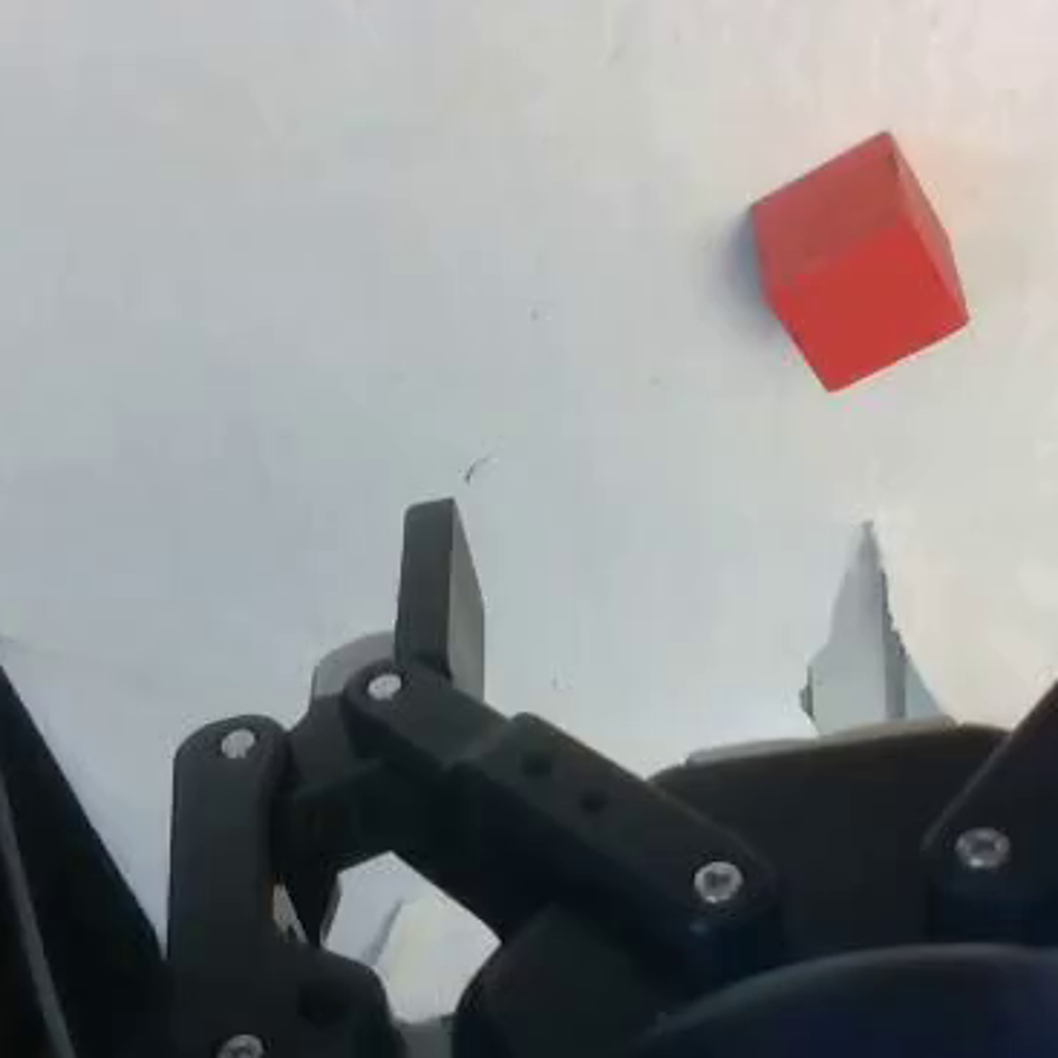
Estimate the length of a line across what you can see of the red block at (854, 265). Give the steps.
Real size ≈ 6.7 cm
Endpoints: (805, 176), (905, 358)
Apparent size = √((905 - 805)² + (358 - 176)²) = 208 px
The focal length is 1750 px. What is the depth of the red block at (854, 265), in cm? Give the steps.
Depth = focal length × real size / apparent size = 1750 × 6.7 / 208 = 56.4 cm
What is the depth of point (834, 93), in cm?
55.0
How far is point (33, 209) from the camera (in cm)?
58.8
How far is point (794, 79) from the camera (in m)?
0.547
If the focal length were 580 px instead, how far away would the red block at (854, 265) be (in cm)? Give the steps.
Depth = focal length × real size / apparent size = 580 × 6.7 / 208 = 18.7 cm
